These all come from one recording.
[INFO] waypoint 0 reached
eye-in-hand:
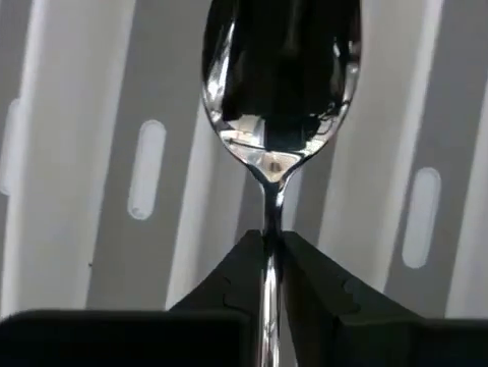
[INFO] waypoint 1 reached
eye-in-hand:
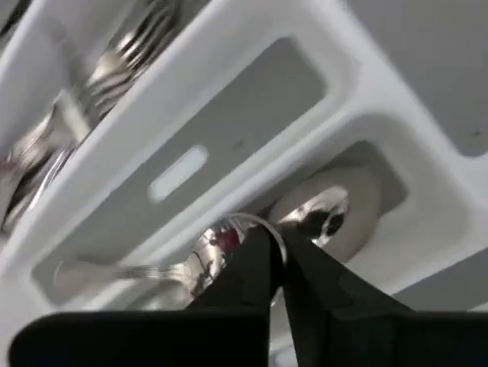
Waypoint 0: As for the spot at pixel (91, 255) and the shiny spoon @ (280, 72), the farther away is the spot at pixel (91, 255).
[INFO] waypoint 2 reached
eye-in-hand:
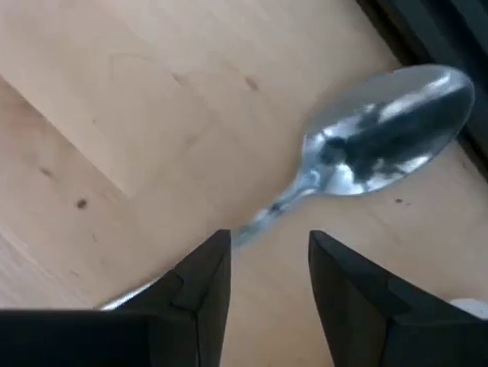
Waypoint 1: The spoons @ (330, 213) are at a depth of 15.3 centimeters.
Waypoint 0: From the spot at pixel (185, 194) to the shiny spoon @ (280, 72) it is 6.3 centimeters.
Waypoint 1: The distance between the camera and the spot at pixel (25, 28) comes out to 14.4 centimeters.
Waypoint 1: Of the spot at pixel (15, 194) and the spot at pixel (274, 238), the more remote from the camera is the spot at pixel (15, 194).
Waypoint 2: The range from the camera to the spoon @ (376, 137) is 10.3 centimeters.
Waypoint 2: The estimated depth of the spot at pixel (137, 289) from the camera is 13.4 centimeters.
